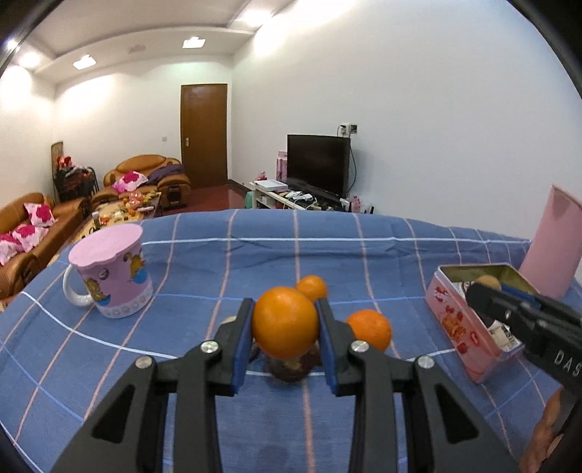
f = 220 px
**Depth of the surface at (138,365) from the viewer in inches? Leave out the unit.**
2

**Estimate depth: the surface at (386,104). (Unit: inches) Leave out the unit.**
45

**Need the farther of the surface at (270,308) and the surface at (254,218) from the camera.**
surface at (254,218)

**Q: distance between the surface at (138,365) and the surface at (135,206) in inches? Leave out the unit.**
77

**How far from the camera would you say the surface at (268,433) is in inches? Leave out the unit.**
5

**What's the distance between the surface at (270,308) and the surface at (386,104) in inches? Leave out the unit.**
62

**quick q: the surface at (455,178) under 20 inches from the cam? Answer yes or no.**
No

**How far is the surface at (135,206) from where the picture was taken in inches? Leave out the unit.**
61

